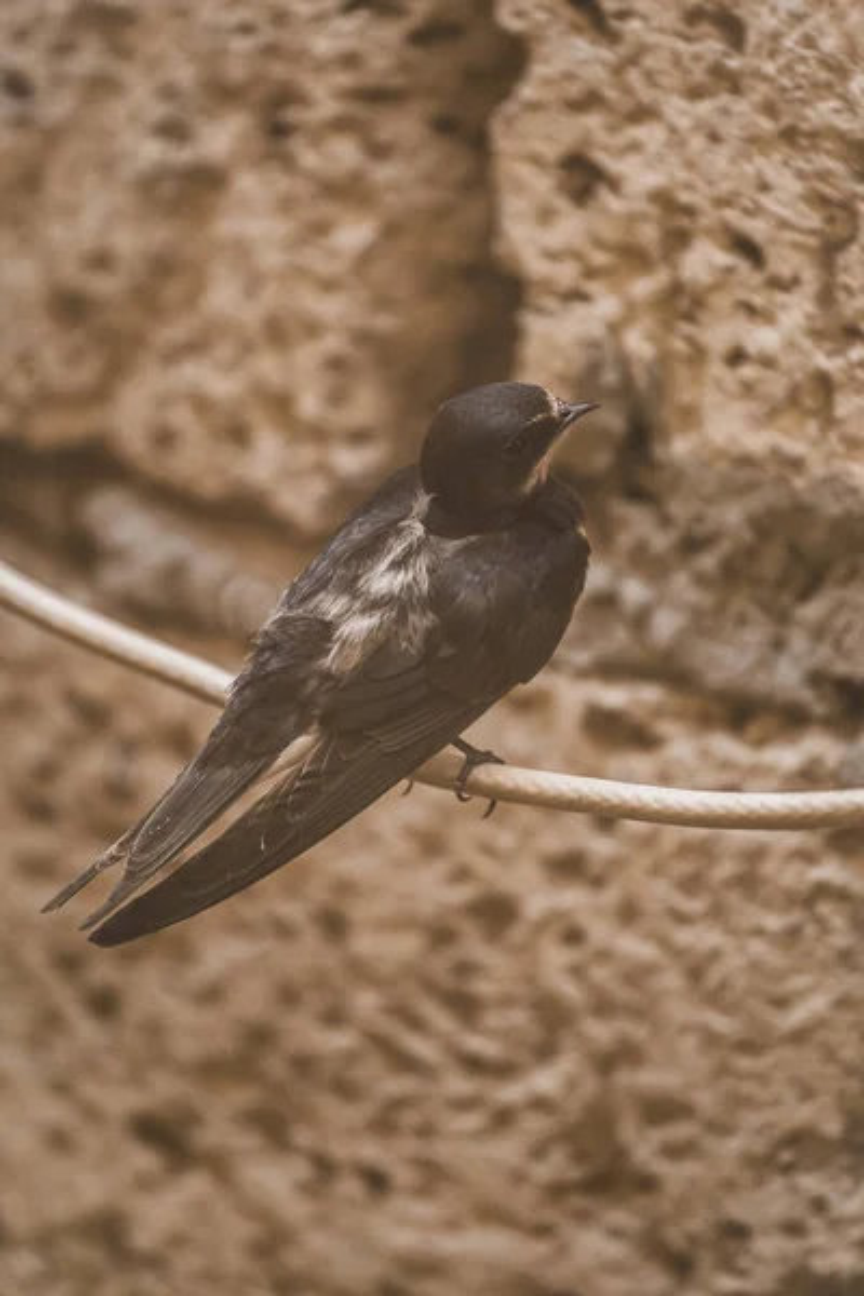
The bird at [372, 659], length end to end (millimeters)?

142 mm.

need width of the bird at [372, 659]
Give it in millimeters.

53 mm.

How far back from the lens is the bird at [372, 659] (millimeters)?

541 mm.

